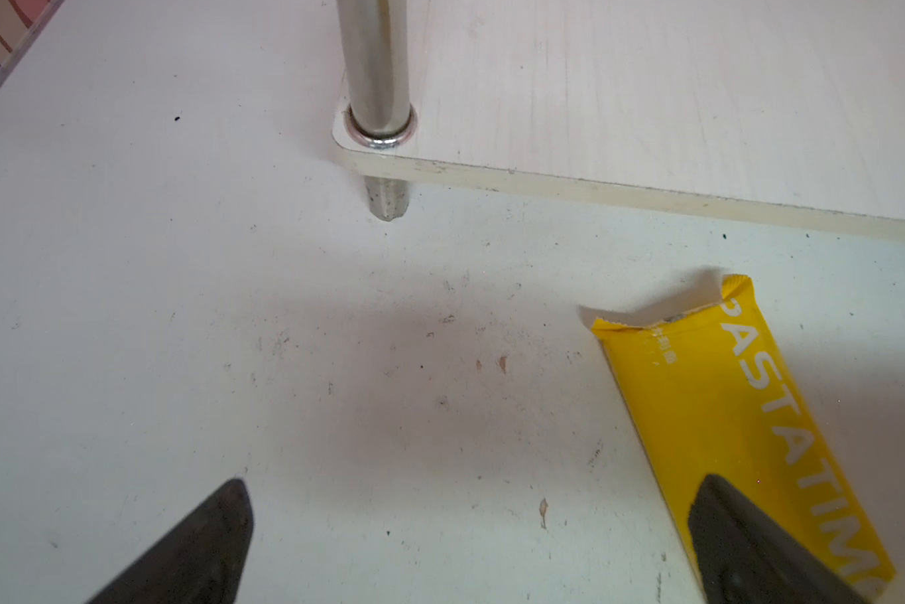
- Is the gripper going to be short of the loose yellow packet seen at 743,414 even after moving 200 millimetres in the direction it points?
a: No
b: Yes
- a
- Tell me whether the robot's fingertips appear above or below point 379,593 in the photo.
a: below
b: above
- b
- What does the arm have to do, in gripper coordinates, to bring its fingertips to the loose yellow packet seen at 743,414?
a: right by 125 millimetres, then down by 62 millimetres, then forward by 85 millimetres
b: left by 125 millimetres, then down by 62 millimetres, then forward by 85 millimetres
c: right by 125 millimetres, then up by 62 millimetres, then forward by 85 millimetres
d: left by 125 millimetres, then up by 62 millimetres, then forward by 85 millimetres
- a
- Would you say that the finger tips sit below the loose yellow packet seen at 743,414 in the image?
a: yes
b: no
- a
